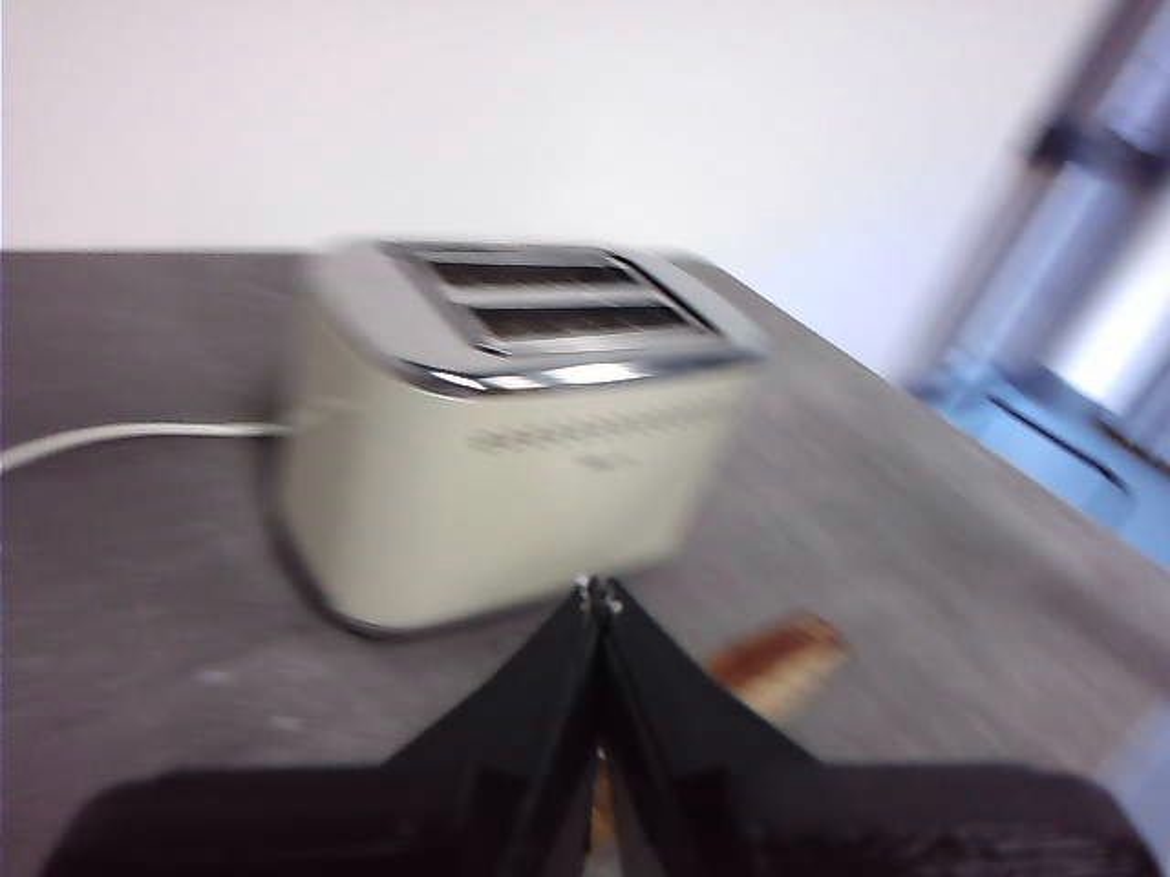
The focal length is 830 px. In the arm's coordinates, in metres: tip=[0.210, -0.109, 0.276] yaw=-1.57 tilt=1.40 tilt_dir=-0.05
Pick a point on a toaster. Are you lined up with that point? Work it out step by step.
Toaster: at (514, 415)
Where the gripper would land if it went straight down: below the image
Gap right in the image ≈ -0.013 m
Gap up in the image ≈ 0.232 m
Image right, in the arm's axes = (cos(yaw), sin(yaw)) = (cos(-1.57), sin(-1.57)) = (0.001, -1.000)
Image up, in the arm's axes = (-sin(yaw), cos(yaw)) = (1.000, 0.001)
Move = gap right · image right + gap up · image up = -0.013 · (0.001, -1.000) + 0.232 · (1.000, 0.001) = (0.232, 0.013) m
Target = tip + move = (0.210, -0.109) + (0.232, 0.013) = (0.442, -0.096) m
Length of the move = √(0.232² + 0.013²) = 0.232 m
Lined up (within 0.02 m)? 0.232 ≥ 0.02, so no
